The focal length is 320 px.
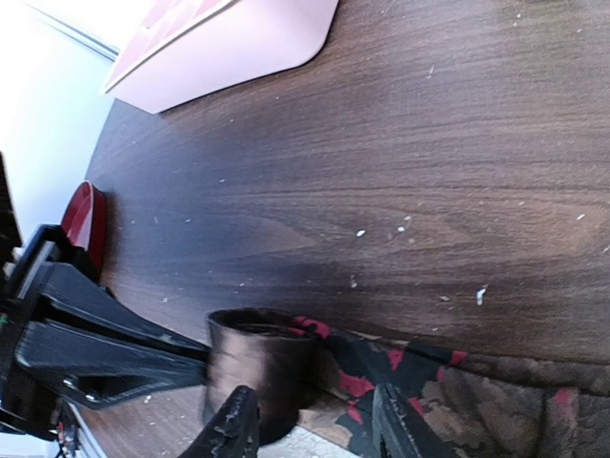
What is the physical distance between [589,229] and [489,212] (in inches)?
1.83

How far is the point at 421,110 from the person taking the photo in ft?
0.525

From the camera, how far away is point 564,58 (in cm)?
11.5

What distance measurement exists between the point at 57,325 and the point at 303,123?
0.601 ft

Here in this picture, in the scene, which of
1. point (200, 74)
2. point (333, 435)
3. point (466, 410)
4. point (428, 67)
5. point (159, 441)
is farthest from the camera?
point (200, 74)

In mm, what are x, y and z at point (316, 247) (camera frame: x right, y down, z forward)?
(4, 11, 175)

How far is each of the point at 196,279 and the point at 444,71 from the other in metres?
0.217

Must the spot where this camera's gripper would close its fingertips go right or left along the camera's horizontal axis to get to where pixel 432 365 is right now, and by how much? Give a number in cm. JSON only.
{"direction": "right", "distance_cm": 4.6}

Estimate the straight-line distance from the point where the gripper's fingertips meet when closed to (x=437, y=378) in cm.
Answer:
5.0

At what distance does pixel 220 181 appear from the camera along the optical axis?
246 mm

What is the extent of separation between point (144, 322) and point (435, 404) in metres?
0.120

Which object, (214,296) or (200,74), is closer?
(214,296)

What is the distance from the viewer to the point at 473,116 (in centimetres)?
14.1

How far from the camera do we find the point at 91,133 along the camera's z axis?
61.2 cm

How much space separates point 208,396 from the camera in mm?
114

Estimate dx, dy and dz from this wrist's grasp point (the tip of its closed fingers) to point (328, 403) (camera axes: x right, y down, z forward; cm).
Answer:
(0.7, 2.9, 4.7)

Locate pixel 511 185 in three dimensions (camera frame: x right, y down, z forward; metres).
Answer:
(0.089, -0.018, 0.123)

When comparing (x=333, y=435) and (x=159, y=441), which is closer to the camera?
(x=333, y=435)

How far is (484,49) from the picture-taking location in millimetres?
145

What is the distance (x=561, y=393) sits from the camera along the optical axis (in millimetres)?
83

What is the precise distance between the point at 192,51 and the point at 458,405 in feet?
0.919

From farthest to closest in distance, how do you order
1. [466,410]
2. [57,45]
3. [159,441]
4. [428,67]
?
[57,45] > [159,441] > [428,67] > [466,410]

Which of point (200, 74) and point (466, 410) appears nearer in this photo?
point (466, 410)

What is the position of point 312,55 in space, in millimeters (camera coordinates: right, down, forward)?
(2, -127, 218)

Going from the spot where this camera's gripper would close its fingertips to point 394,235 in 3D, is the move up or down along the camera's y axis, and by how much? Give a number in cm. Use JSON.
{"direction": "up", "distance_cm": 5.1}

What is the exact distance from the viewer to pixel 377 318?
0.144m

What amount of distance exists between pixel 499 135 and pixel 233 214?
17.4cm
